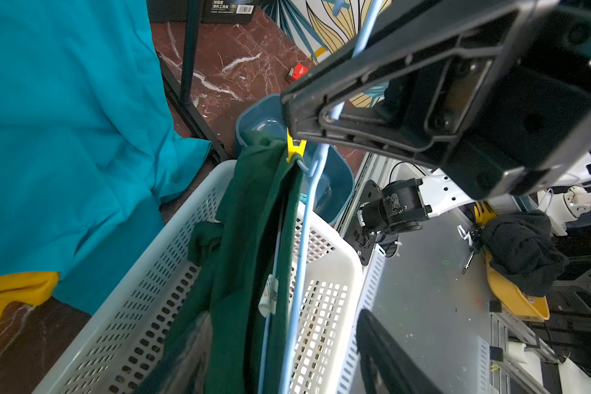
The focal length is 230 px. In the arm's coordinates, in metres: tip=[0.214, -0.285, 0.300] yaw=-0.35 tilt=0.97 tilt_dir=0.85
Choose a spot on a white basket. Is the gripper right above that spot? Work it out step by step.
White basket: at (111, 356)
Where the gripper would land: (202, 304)
Error right in the image ≈ -0.083 m
Error up in the image ≈ -0.049 m
Image right, in the arm's axes = (cos(yaw), sin(yaw)) = (cos(-0.35), sin(-0.35)) = (0.939, -0.343)
Image up, in the arm's axes = (-sin(yaw), cos(yaw)) = (0.343, 0.939)
Move = error right × image right + error up × image up = -0.083 × (0.939, -0.343) + (-0.049) × (0.343, 0.939) = (-0.095, -0.018) m
Goal = tip + move = (0.214, -0.285) + (-0.095, -0.018) = (0.119, -0.303) m
Distance to move = √((-0.095)² + (-0.018)²) = 0.097 m
Lined up (within 0.02 m)? 0.097 ≥ 0.02, so no
